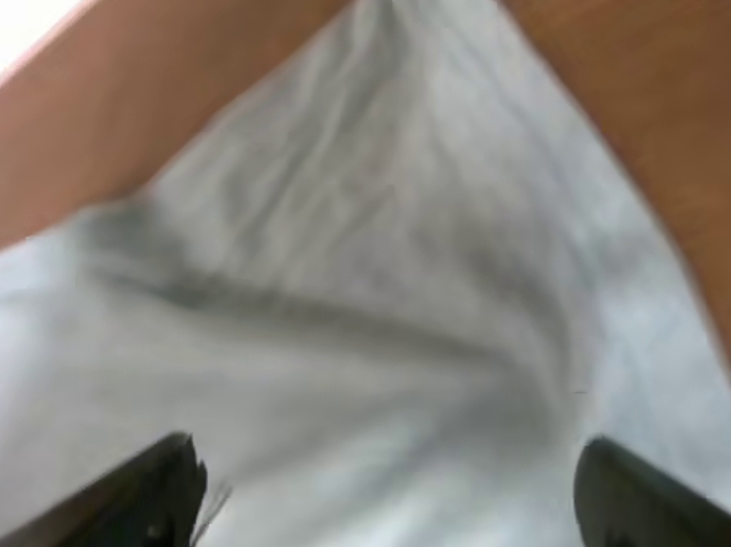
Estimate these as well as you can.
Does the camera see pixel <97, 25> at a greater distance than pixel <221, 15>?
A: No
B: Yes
B
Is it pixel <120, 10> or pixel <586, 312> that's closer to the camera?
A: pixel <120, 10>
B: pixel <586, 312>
B
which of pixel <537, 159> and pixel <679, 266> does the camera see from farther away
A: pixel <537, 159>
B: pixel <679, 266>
A
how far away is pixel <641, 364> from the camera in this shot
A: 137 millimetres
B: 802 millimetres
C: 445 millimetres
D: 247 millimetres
A
